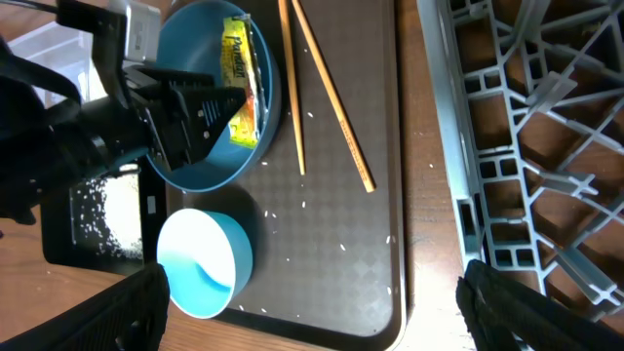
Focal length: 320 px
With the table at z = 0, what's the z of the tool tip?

The tips are 204mm up.

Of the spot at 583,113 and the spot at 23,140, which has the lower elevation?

It's the spot at 583,113.

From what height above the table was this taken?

It's 286mm up.

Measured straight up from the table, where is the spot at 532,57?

It's 15mm up.

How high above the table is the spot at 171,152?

Its height is 110mm.

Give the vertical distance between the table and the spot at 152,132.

Its height is 121mm.

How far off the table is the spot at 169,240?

It's 38mm up.

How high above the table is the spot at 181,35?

Its height is 34mm.

